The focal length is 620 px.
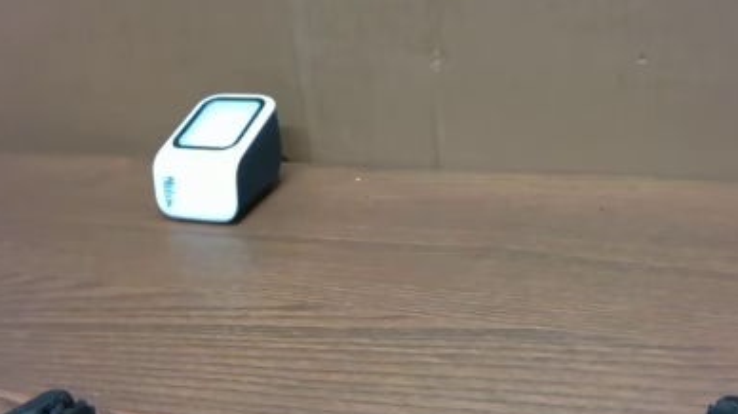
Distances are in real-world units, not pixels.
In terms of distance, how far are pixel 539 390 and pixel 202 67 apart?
20.48 inches

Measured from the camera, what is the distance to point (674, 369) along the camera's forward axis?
352 mm

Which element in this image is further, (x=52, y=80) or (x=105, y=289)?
(x=52, y=80)

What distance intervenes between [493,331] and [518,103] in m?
0.276

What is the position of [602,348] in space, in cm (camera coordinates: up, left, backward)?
(-8.8, -14.5, -37.4)

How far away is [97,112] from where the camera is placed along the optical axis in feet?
2.564

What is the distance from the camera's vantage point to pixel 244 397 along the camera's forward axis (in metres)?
0.371

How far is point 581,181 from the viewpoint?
0.591 meters

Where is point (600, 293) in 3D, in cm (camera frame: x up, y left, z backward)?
(-6.1, -16.3, -42.5)

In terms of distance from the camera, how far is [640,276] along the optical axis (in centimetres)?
43.8

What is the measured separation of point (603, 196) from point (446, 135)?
6.72 inches

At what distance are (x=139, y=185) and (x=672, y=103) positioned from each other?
1.808 ft

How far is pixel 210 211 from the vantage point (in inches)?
22.75

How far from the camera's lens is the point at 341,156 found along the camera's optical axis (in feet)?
2.259

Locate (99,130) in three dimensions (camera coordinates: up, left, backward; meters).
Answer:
(0.097, 0.335, -0.791)

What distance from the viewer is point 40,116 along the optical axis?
817 mm

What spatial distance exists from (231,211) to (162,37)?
25.6cm

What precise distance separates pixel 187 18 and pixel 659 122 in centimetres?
49.8

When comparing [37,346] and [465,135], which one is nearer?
[37,346]

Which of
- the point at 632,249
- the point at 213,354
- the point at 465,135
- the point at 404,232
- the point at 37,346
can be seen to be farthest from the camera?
the point at 465,135

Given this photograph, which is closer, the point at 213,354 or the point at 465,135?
the point at 213,354

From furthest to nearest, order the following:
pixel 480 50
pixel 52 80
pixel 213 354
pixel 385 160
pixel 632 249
pixel 52 80
pixel 385 160
pixel 480 50
pixel 632 249
pixel 213 354

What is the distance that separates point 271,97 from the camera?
0.684 m
